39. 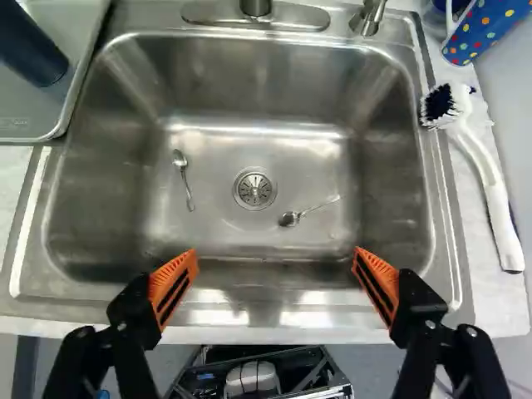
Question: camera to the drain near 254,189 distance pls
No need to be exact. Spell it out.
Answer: Forty-nine centimetres.

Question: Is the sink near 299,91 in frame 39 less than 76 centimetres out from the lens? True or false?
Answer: True.

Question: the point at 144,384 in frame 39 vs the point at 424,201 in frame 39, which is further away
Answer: The point at 424,201 in frame 39.

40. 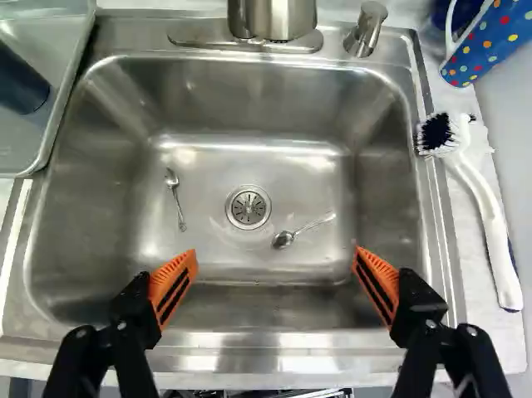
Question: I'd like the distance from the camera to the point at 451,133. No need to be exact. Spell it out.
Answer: Twenty-six centimetres.

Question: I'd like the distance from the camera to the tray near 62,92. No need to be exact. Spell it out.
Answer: Twenty-seven centimetres.

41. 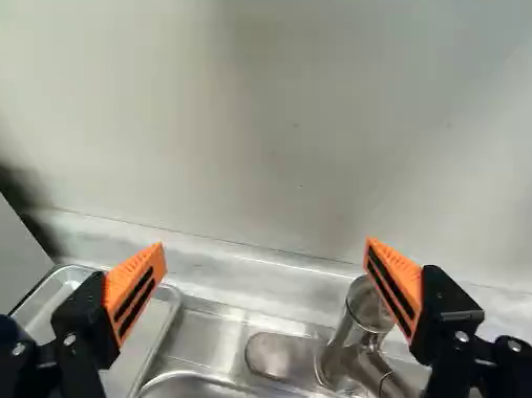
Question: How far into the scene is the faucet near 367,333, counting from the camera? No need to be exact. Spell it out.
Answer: Twenty-five centimetres.

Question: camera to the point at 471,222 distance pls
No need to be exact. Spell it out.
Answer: Twenty-nine centimetres.

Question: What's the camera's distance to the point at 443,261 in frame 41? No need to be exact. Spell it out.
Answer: Thirty-four centimetres.

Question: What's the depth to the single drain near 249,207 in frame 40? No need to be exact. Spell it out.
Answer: Forty-eight centimetres.

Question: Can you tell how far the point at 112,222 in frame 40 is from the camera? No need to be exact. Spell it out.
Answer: Thirty-eight centimetres.

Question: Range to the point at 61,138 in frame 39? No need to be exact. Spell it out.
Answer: Twenty-eight centimetres.

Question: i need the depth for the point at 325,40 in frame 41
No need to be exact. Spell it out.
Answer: Twenty-one centimetres.

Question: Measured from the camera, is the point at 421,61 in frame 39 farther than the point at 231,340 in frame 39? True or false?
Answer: True.

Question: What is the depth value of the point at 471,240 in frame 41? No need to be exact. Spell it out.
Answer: Thirty-one centimetres.

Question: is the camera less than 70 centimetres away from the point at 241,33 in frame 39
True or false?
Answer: True.

